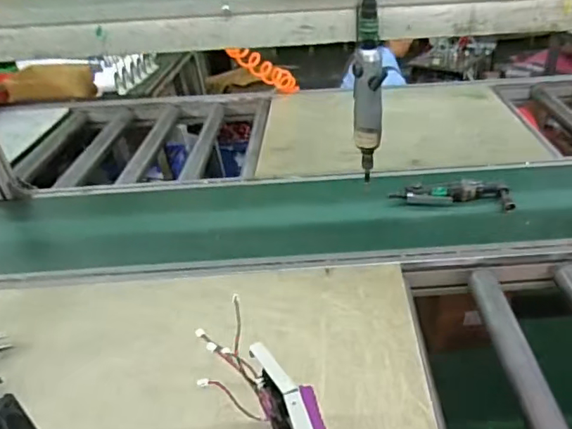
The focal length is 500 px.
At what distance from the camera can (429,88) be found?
1594 mm

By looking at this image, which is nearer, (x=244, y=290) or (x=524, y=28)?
(x=524, y=28)

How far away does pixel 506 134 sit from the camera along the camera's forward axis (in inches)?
49.66

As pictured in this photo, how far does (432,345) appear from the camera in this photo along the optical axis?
1.601 metres

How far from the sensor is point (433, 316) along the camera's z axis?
5.224 feet

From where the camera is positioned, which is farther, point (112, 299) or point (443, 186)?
point (443, 186)

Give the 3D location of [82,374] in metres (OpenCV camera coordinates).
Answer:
(-0.274, 0.224, 0.699)

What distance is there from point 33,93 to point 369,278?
1.598 m

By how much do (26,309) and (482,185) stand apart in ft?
2.770

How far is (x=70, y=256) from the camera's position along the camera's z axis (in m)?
1.207

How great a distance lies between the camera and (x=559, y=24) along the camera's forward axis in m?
0.675

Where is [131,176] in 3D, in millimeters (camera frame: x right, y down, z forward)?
(-390, -85, 1391)

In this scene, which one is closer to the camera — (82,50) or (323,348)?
(323,348)

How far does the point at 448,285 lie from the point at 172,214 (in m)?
0.677

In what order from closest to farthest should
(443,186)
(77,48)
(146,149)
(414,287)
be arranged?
(77,48)
(414,287)
(443,186)
(146,149)

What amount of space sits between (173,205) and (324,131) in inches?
19.12

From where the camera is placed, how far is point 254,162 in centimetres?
131.8

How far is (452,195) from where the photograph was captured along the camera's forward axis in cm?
97.9

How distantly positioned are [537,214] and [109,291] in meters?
0.782

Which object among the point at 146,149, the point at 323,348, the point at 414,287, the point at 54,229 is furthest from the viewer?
the point at 146,149

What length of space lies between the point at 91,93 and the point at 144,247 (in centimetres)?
92.4

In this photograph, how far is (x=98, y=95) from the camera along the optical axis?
1891mm

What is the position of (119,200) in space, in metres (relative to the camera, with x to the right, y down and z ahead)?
(-0.374, -0.020, 1.225)
